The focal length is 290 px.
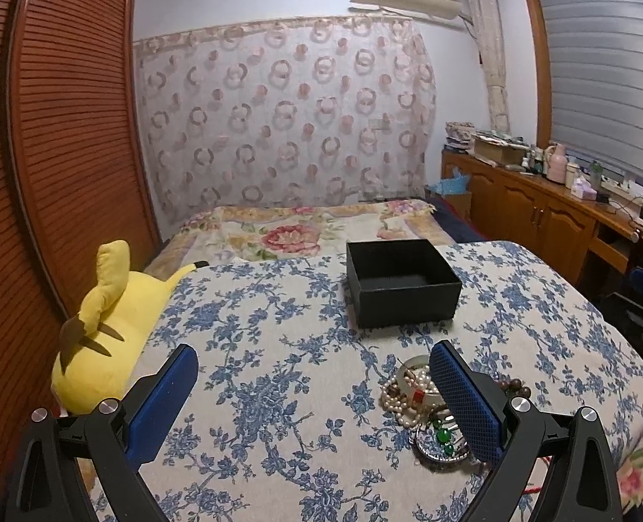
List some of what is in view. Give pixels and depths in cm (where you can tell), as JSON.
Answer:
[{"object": "yellow plush toy", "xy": [105, 334], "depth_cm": 44.2}, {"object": "open black box", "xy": [401, 282]}, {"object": "blue-flowered table", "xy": [277, 394], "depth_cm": 25.8}, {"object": "slatted wooden wardrobe", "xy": [36, 181]}]

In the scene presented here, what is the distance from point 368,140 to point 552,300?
6.555 ft

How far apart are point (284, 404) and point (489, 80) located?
251.6 centimetres

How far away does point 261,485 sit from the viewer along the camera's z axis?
0.173 metres

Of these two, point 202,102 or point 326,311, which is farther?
point 202,102

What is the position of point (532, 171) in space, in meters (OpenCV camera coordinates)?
(1.392, -0.595, 1.441)

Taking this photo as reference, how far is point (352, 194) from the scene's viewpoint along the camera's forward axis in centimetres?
227.5

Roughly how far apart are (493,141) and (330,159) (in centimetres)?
121.9

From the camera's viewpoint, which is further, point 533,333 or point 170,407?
point 533,333

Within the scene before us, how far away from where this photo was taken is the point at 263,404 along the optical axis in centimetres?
24.8

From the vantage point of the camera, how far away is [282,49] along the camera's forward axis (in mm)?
1664

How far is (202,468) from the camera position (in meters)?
0.181

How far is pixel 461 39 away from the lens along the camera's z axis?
1686 mm

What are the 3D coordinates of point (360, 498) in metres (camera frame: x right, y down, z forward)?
(0.031, 0.181, 0.162)

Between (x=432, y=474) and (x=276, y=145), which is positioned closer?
(x=432, y=474)

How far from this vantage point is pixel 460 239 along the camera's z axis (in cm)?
118.1

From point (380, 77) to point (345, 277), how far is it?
204.1 cm

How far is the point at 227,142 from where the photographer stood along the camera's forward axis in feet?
6.363
